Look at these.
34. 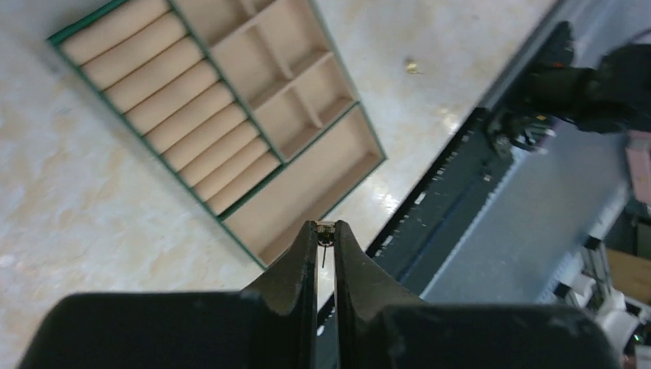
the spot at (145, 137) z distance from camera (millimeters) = 225
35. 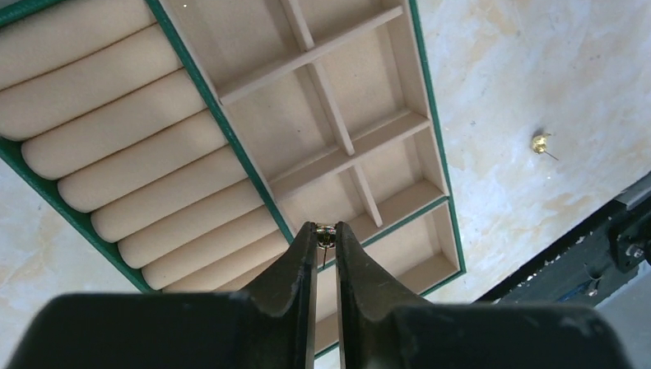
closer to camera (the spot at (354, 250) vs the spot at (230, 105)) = spot at (354, 250)
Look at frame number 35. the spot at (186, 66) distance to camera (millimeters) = 122
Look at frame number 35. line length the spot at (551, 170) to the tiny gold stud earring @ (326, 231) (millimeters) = 187
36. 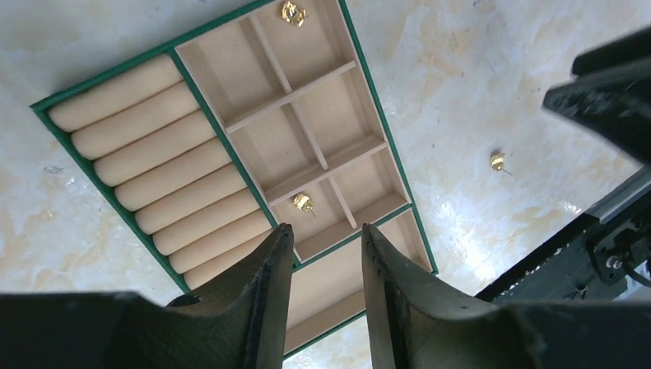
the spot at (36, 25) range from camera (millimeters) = 167
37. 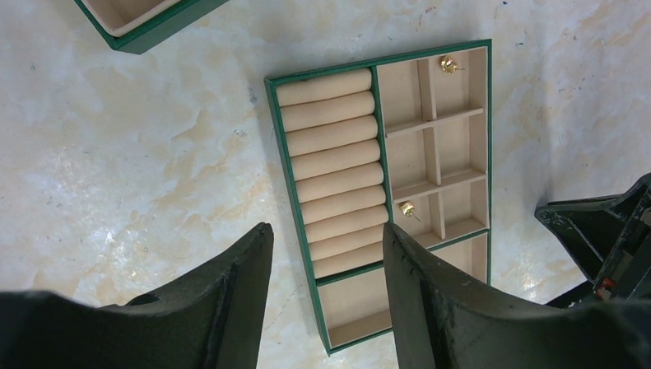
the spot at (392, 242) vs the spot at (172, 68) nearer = spot at (392, 242)
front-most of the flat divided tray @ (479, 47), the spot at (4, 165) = spot at (4, 165)
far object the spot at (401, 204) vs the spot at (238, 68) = spot at (401, 204)
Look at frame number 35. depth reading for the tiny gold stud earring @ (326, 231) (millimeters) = 153
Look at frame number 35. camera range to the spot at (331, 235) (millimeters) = 153
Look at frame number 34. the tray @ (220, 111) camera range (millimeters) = 246
